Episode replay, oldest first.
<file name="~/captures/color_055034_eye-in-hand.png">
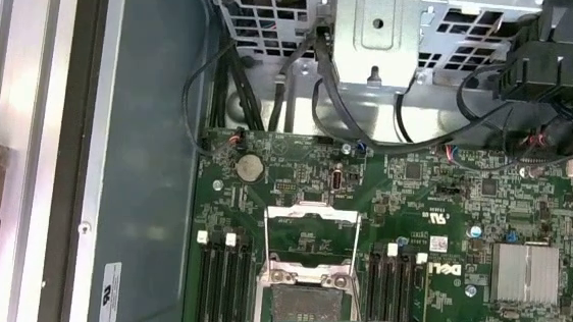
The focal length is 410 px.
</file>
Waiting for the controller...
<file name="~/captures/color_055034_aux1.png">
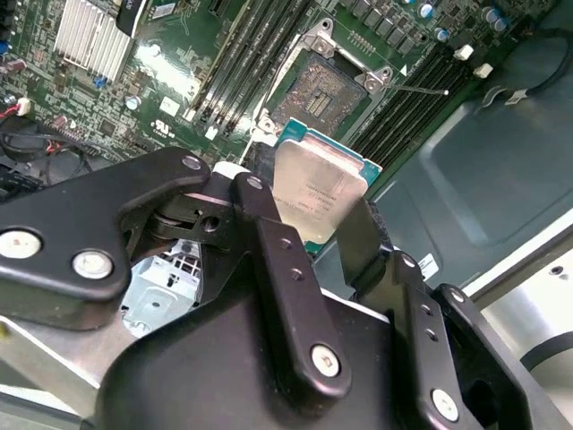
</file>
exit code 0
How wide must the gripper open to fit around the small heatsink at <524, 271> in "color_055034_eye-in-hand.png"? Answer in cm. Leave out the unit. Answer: 4.8
